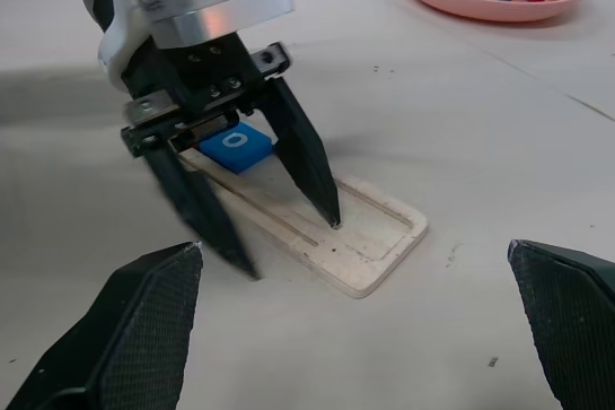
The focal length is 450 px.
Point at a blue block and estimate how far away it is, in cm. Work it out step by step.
Location: (237, 148)
Edges: (214, 160), (265, 135)
Span in pixels = sqrt((265 - 214)^2 + (160 - 135)^2) = 57 px
Real span: about 3.4 cm
Depth = focal length * real span / span in pixels = 450 * 3.4 / 57 = 26.8 cm
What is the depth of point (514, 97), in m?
0.317
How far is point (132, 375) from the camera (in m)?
0.065
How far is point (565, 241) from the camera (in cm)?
21.5
